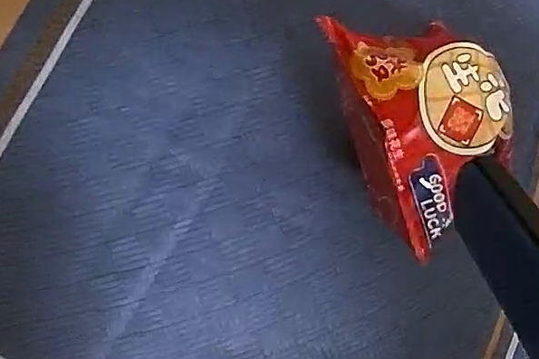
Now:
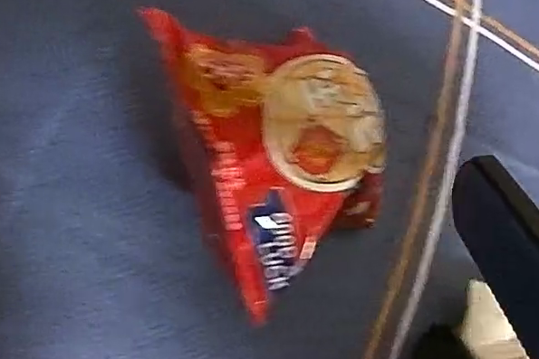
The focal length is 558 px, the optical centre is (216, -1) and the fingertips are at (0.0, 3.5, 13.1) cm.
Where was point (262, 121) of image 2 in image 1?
[417, 101]
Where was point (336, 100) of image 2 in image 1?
[472, 80]
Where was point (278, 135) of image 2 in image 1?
[430, 111]
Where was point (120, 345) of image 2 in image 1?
[299, 305]
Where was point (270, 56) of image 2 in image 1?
[417, 47]
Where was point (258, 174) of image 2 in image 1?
[416, 144]
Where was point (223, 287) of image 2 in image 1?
[391, 243]
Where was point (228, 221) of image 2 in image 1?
[397, 183]
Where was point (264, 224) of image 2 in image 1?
[424, 184]
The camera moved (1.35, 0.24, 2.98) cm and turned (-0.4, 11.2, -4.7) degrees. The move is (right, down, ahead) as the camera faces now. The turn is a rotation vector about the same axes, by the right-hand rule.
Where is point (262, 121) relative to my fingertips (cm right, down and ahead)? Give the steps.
Match in image 1: (417, 101)
Lens distortion: too large to triangulate
Estimated depth ≈ 12.2 cm
Right of the camera = (x − centre x) × depth / focal length = (262 − 216) × 12.2 / 558 = 1.0 cm
Down from the camera = (y − centre y) × depth / focal length = (121 − (-1)) × 12.2 / 558 = 2.7 cm
Offset = (right, down, depth) − fingertips = (1.0, 2.7, 12.2) − (0.0, 3.5, 13.1) = (1.0, -0.8, -0.9) cm
Would closing now pinch that exact spot? yes
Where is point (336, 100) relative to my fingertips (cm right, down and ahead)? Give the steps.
Match in image 1: (472, 80)
Lens distortion: too large to triangulate
Estimated depth ≈ 12.8 cm
Right of the camera = (x − centre x) × depth / focal length = (336 − 216) × 12.8 / 558 = 2.8 cm
Down from the camera = (y − centre y) × depth / focal length = (100 − (-1)) × 12.8 / 558 = 2.3 cm
Offset = (right, down, depth) − fingertips = (2.8, 2.3, 12.8) − (0.0, 3.5, 13.1) = (2.8, -1.2, -0.3) cm
Would closing now pinch that exact spot? maybe
